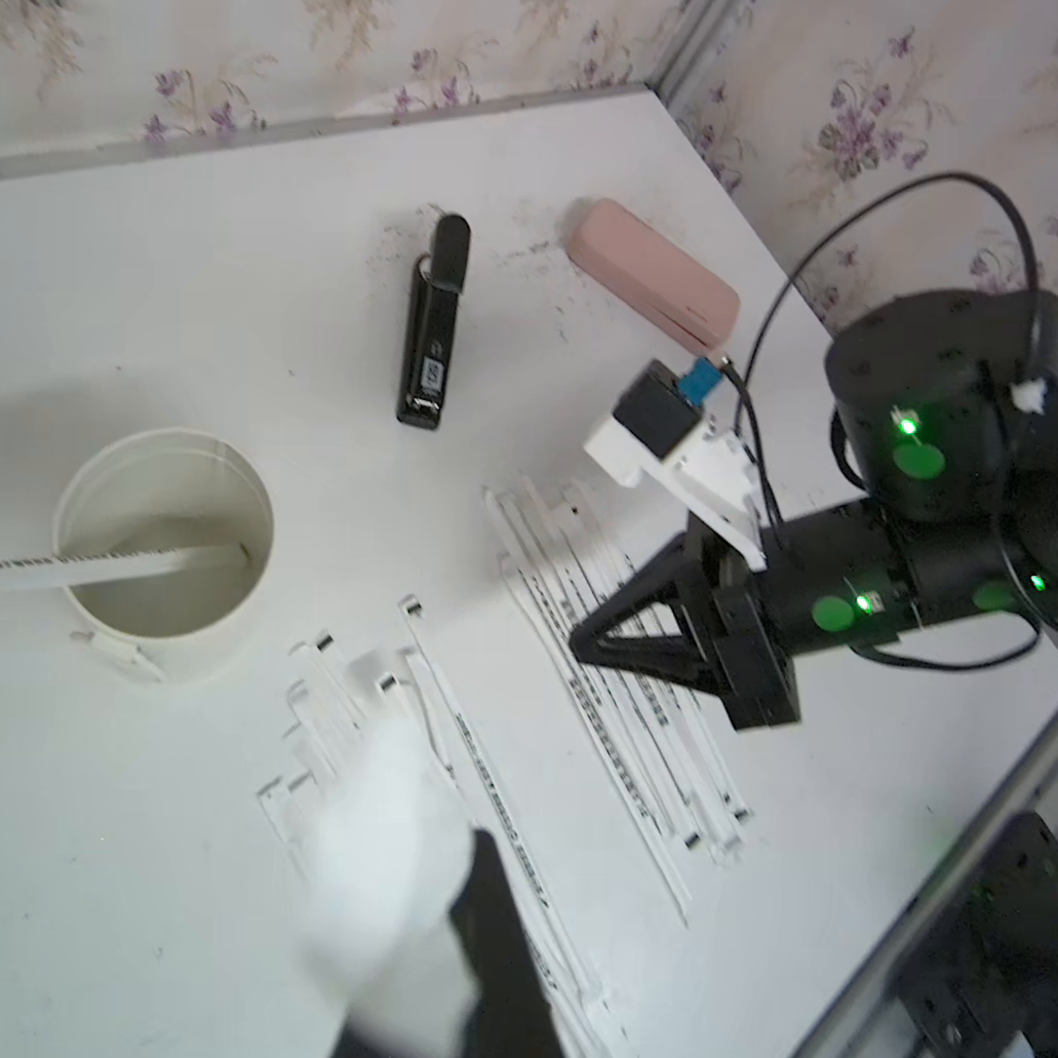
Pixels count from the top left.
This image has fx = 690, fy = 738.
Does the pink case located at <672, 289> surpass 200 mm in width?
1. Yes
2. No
2.
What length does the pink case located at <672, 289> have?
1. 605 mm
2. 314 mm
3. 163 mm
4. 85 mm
3.
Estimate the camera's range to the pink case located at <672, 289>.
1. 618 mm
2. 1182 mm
1.
